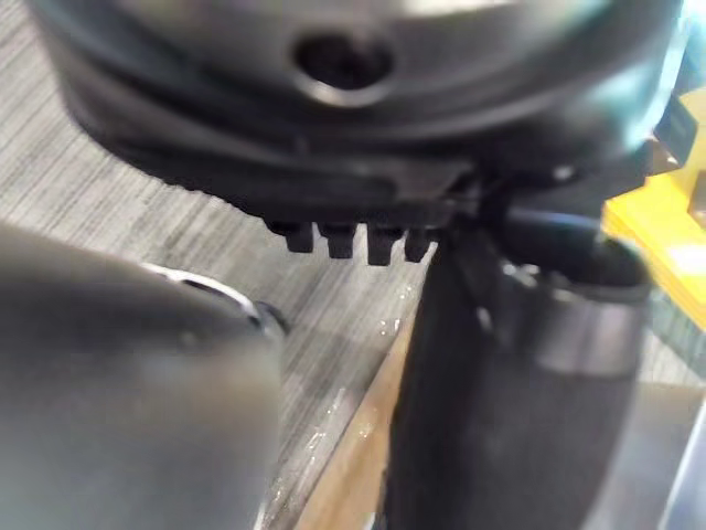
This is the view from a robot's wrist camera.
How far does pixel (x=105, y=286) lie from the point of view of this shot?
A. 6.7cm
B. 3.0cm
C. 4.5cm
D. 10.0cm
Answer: D.
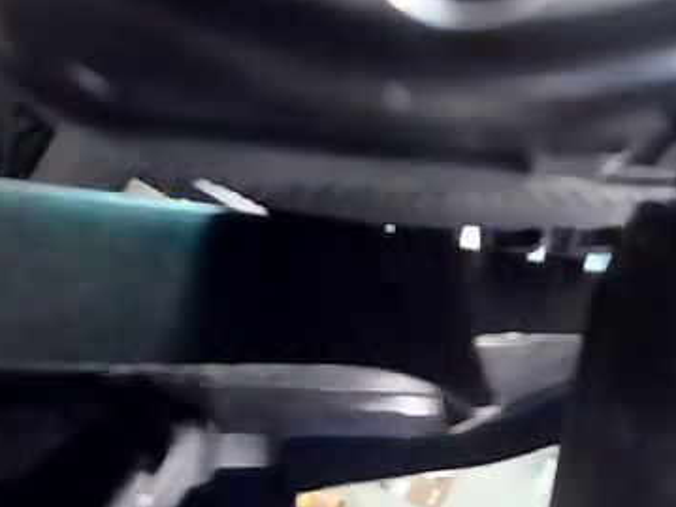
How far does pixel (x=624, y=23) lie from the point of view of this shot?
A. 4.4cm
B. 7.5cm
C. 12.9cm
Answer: A.
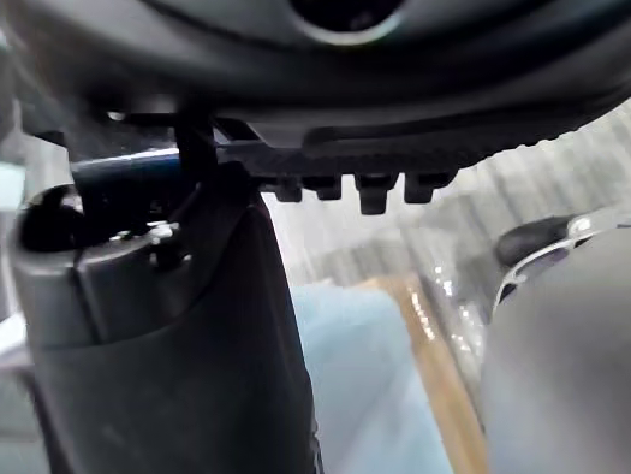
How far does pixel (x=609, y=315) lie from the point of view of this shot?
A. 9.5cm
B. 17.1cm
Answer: B.
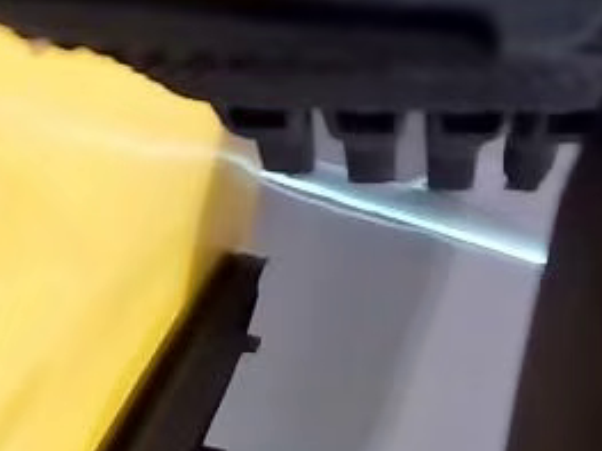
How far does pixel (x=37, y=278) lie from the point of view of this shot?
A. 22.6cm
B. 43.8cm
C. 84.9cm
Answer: A.
